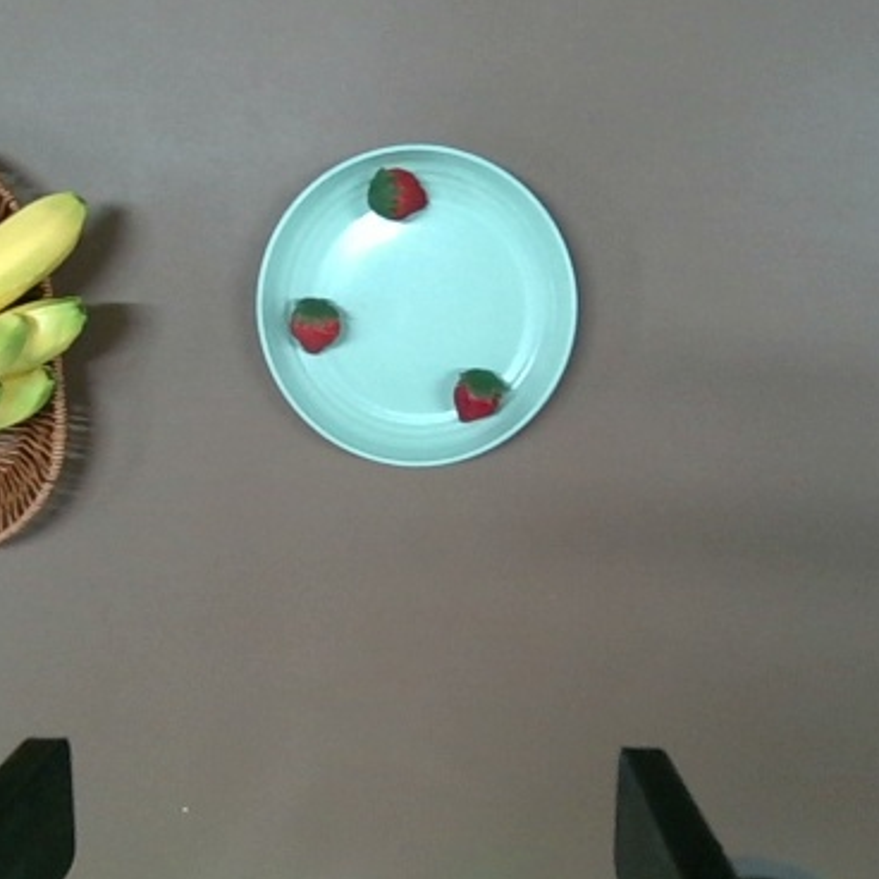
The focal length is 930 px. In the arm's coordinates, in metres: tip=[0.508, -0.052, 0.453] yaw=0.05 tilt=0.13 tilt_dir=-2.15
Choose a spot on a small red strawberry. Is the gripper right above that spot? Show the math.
Small red strawberry: pixel (478, 390)
Going straight down, the gripper lands at: (441, 411)
Gap right in the image: about 0.025 m
Gap up in the image: about 0.016 m
Image right, in the arm's axes = (cos(yaw), sin(yaw)) = (cos(0.05), sin(0.05)) = (0.999, 0.050)
Image up, in the arm's axes = (-sin(yaw), cos(yaw)) = (-0.050, 0.999)
Move = gap right * image right + gap up * image up = 0.025 * (0.999, 0.050) + 0.016 * (-0.050, 0.999) = (0.024, 0.017) m
Goal = tip + move = (0.508, -0.052) + (0.024, 0.017) = (0.532, -0.035) m
Length of the move = sqrt(0.024^2 + 0.017^2) = 0.029 m
Lined up (within 0.02 m)? 0.029 >= 0.02, so no
